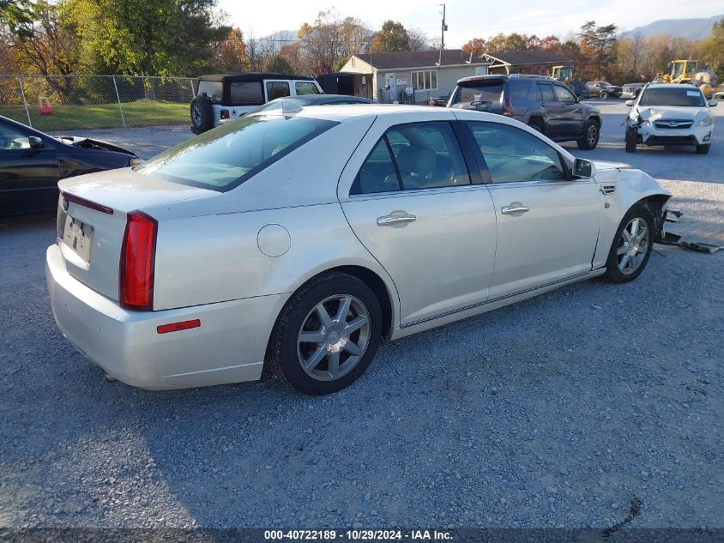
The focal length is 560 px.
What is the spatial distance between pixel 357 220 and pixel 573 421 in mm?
1596

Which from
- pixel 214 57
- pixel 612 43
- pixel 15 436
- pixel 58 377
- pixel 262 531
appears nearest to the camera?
pixel 262 531

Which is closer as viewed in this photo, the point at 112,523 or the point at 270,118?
the point at 112,523

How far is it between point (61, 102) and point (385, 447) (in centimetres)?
2643

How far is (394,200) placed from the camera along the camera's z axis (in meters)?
3.29

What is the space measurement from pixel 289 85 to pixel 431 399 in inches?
543

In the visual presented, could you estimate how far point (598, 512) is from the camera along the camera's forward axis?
237 cm

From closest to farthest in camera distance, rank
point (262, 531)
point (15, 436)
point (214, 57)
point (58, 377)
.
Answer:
point (262, 531), point (15, 436), point (58, 377), point (214, 57)

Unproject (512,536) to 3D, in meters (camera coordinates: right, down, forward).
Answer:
(0.61, 1.07, 2.25)

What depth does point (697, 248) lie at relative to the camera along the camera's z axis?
590 centimetres

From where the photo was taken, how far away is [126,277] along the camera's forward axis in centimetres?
259

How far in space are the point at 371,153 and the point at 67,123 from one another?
21321 millimetres

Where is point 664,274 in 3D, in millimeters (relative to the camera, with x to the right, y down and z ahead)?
(2841, 32, 5248)

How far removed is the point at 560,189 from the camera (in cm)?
416

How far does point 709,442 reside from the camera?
111 inches

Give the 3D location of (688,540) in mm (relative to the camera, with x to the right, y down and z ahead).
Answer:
(1298, 1071, 2222)

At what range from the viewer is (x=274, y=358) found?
3.03m

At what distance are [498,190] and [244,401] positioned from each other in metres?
2.13

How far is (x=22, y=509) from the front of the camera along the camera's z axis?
2.37 metres

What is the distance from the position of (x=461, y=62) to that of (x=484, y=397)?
49887 millimetres

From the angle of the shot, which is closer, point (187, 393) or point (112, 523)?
point (112, 523)

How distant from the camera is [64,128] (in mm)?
20086

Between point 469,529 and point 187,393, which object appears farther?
point 187,393
